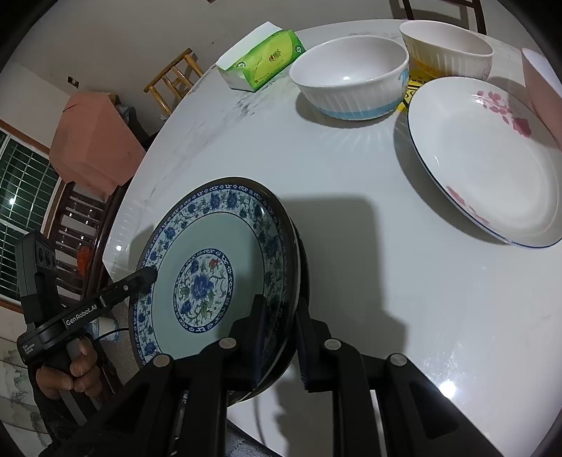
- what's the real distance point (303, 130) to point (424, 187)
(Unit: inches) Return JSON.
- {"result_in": 5.4}
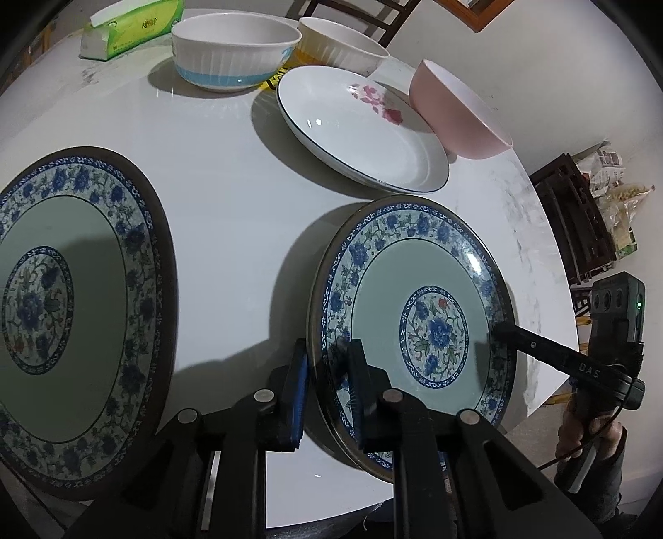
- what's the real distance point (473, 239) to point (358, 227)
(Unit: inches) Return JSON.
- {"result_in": 4.7}
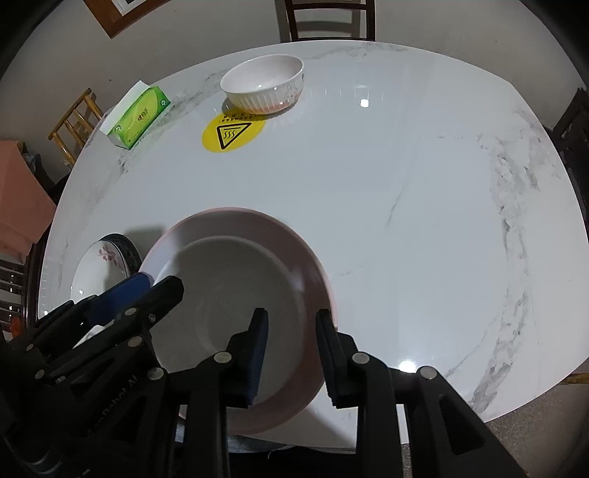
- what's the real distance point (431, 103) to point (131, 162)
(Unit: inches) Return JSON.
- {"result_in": 20.7}
